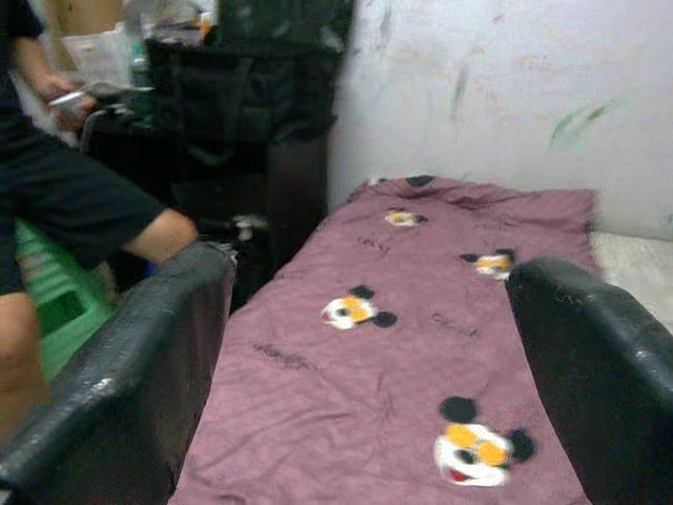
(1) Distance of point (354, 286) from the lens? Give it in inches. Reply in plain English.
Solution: The camera is separated from point (354, 286) by 34.9in.
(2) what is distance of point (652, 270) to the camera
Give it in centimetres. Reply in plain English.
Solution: Point (652, 270) appears at a camera distance of 98.6cm.
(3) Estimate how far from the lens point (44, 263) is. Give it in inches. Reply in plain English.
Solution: The estimated depth of point (44, 263) from the camera is 37.1in.
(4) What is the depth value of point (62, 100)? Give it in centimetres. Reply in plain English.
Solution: The estimated depth of point (62, 100) from the camera is 88.5cm.
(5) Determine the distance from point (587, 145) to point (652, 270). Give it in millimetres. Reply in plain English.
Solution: The vector from point (587, 145) to point (652, 270) has a length of 369mm.
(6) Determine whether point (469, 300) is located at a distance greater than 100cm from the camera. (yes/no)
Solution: No
